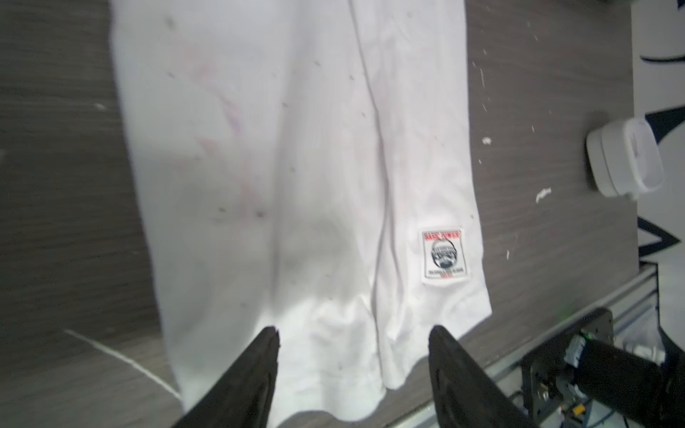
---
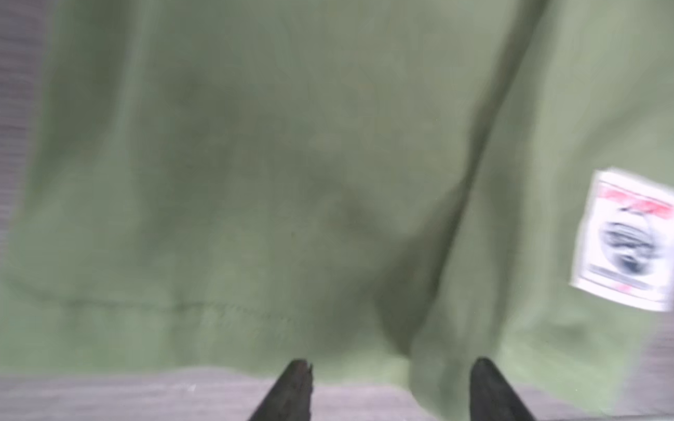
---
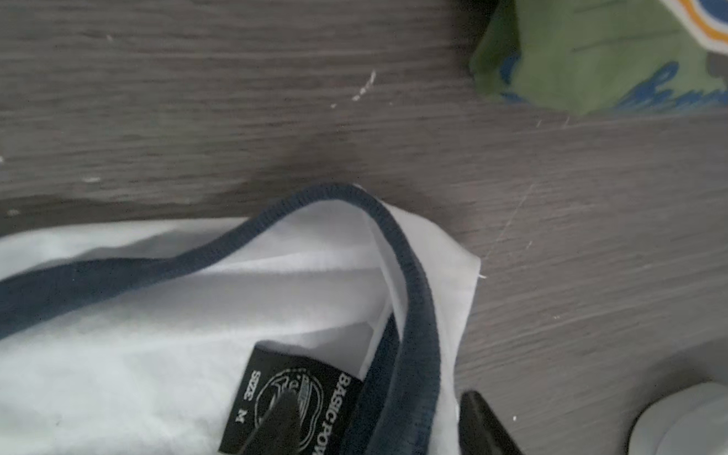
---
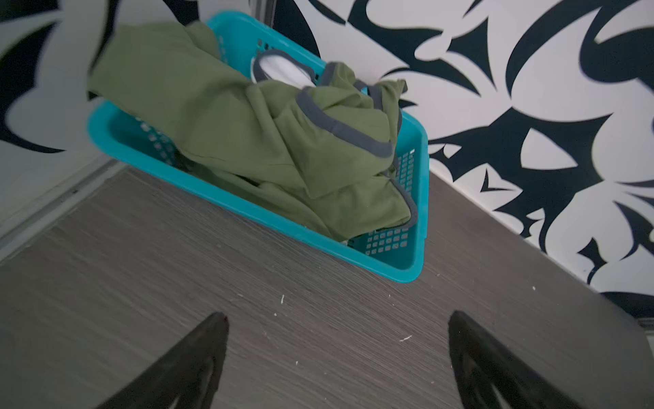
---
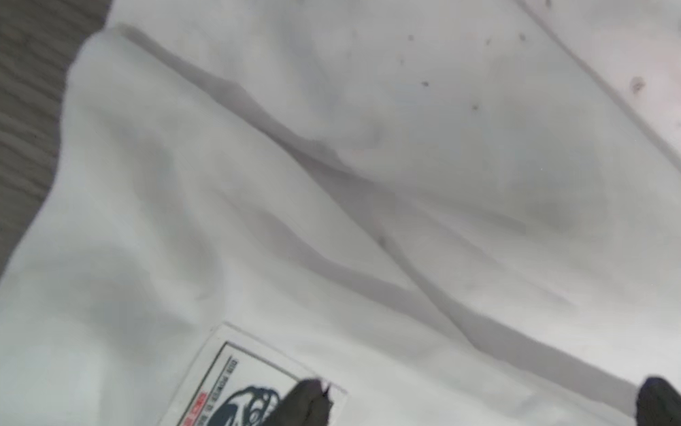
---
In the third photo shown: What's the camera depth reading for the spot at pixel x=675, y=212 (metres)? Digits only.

0.175

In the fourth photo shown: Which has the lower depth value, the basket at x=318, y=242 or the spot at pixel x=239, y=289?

basket at x=318, y=242

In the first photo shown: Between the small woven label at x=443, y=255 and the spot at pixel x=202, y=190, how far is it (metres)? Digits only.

0.188

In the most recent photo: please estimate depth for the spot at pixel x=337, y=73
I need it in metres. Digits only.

0.134

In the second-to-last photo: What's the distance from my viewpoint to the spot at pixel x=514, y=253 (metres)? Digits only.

0.522

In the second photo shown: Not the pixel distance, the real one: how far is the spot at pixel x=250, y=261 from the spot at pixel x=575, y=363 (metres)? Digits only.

0.135

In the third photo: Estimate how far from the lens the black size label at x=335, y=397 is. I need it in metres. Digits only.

0.141

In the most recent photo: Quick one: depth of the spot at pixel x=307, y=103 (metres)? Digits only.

0.136

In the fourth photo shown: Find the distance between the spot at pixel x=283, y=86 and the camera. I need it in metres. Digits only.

0.289

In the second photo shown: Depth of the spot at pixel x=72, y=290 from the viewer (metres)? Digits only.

0.131

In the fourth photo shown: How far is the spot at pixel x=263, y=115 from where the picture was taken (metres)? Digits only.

0.269

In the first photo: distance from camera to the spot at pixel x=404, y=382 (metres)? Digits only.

0.200

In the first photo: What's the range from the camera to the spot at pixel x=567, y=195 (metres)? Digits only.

0.315

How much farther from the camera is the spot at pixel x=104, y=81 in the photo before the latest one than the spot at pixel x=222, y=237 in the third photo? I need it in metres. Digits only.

0.080

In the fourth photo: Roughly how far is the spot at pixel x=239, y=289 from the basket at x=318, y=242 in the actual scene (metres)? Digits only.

0.126

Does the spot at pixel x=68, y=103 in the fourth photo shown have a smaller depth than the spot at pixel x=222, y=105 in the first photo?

no

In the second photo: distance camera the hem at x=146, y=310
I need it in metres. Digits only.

0.134

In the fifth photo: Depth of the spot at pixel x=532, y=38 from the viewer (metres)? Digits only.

0.125

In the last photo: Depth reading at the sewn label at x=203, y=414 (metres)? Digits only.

0.152

